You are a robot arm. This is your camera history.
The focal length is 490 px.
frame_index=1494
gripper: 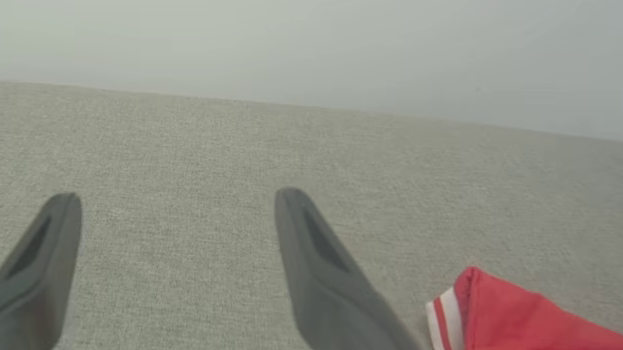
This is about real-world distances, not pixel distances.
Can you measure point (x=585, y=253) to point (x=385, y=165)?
approximately 13.7 cm
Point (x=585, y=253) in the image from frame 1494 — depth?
approximately 34.8 cm
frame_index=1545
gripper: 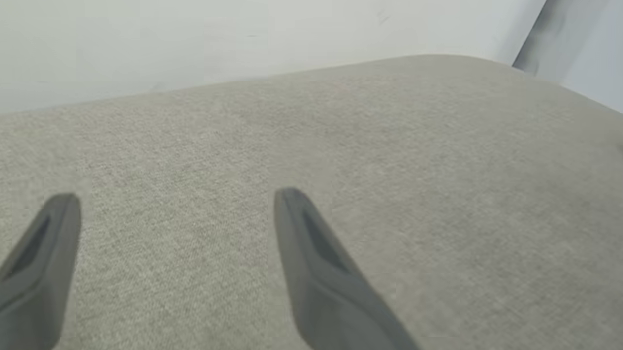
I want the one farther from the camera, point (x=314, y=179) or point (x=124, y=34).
point (x=124, y=34)
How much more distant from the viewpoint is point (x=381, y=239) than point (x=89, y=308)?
approximately 7.0 cm
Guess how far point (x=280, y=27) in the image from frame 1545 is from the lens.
approximately 59.1 cm
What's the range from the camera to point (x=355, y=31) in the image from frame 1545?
approximately 69.2 cm
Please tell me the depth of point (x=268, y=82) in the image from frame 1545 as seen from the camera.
approximately 36.1 cm
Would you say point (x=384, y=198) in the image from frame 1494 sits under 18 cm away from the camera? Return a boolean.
false
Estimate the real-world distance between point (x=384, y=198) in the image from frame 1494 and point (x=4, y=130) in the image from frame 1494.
approximately 29.5 cm
